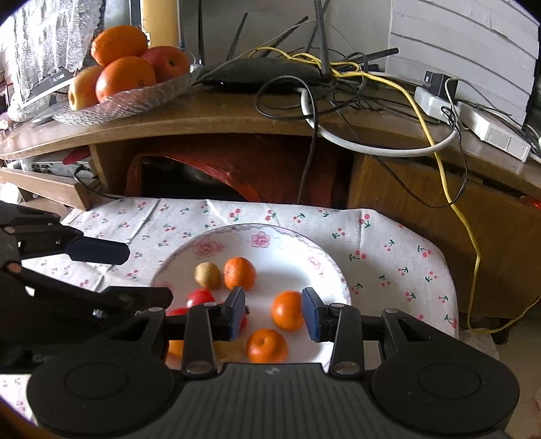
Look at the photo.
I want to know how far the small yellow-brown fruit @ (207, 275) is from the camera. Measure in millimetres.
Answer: I'd estimate 230 millimetres.
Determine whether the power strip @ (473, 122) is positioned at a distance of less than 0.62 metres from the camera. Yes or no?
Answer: yes
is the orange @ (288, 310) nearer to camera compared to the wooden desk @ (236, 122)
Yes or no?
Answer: yes
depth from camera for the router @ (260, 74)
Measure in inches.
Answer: The depth is 12.6 inches.
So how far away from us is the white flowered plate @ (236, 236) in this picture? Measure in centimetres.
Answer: Roughly 26.6 centimetres from the viewpoint.
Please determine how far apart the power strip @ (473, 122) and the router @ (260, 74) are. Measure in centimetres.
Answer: Roughly 35.2 centimetres in a straight line.
